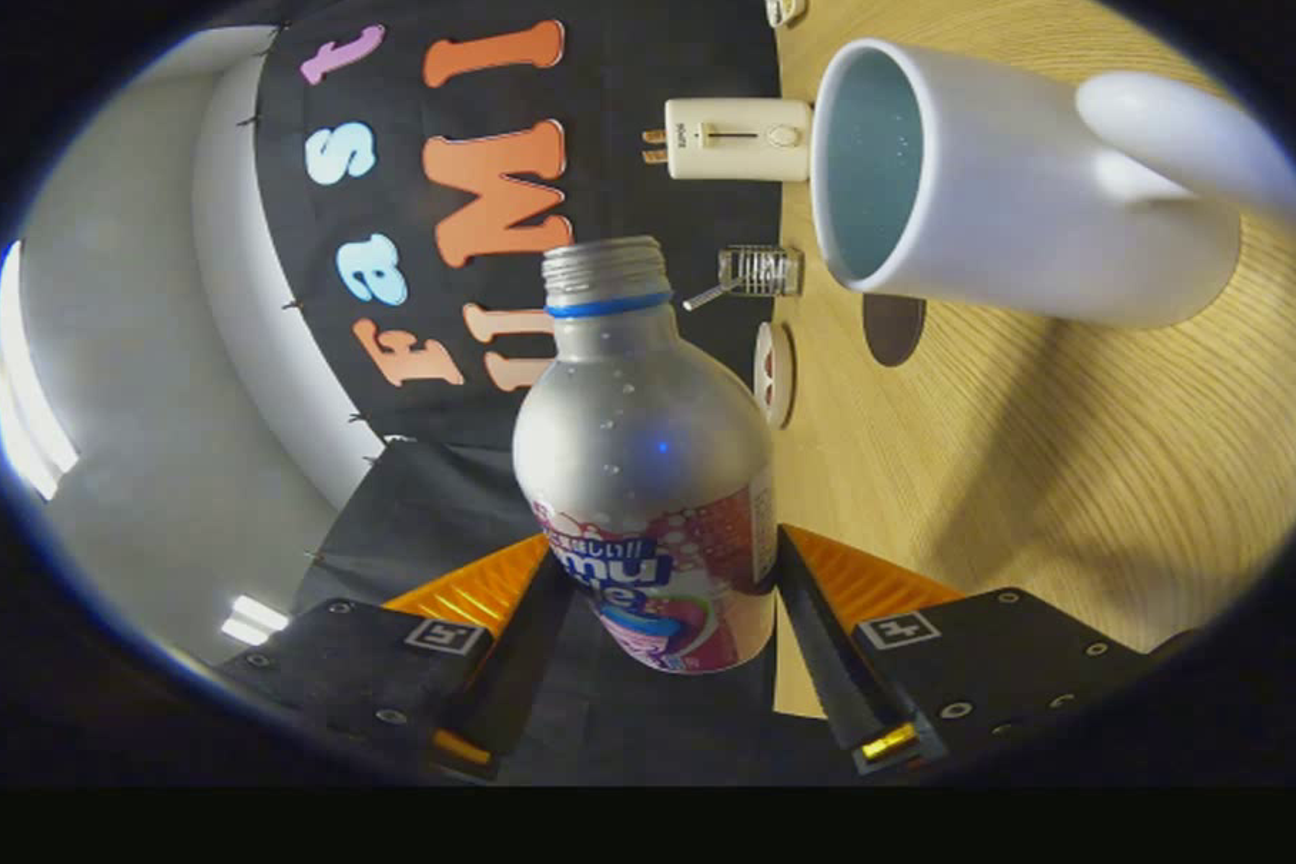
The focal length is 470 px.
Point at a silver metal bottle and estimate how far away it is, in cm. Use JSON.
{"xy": [642, 441], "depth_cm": 9.5}
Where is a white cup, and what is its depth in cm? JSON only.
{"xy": [934, 203], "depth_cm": 6.0}
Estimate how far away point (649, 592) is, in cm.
10.5
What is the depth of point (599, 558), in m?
0.102
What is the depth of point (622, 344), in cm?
10.1
